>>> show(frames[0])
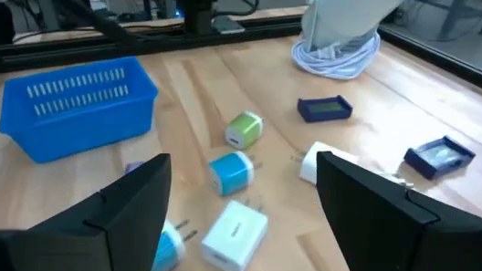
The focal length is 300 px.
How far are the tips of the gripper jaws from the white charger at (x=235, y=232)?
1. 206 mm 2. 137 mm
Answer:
2
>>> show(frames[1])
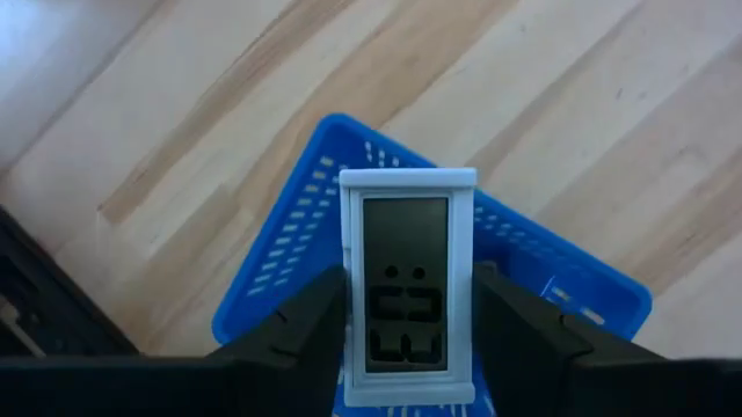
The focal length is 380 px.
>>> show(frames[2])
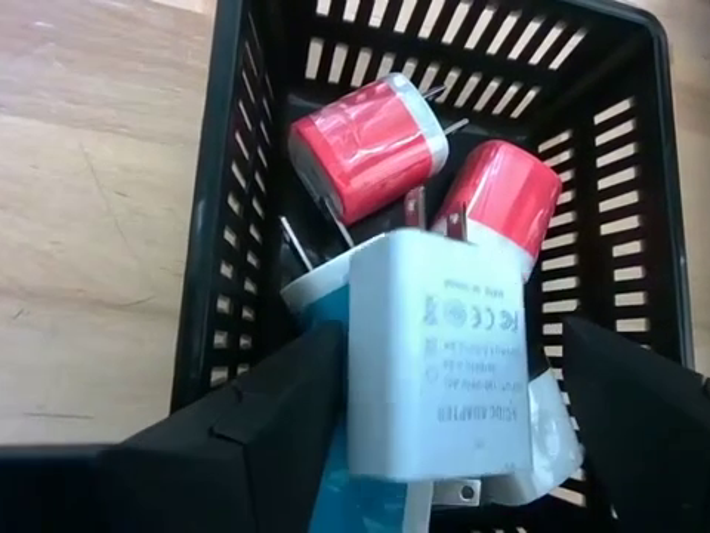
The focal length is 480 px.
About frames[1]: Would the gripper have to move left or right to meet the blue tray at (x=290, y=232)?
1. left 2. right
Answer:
1
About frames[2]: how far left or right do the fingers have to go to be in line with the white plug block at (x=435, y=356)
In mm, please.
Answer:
7 mm left
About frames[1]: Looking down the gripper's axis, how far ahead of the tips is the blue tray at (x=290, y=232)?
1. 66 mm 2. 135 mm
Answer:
1
